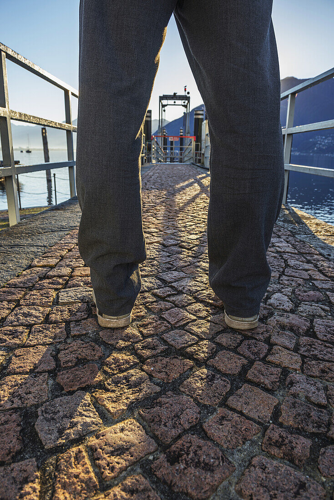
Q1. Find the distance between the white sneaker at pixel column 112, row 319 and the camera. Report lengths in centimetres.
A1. 88.8 centimetres.

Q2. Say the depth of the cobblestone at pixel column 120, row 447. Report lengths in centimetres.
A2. 67.0 centimetres.

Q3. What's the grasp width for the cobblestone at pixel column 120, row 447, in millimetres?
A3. 93 millimetres.

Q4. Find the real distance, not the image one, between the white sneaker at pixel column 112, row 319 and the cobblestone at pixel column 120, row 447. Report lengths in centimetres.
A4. 27.7 centimetres.

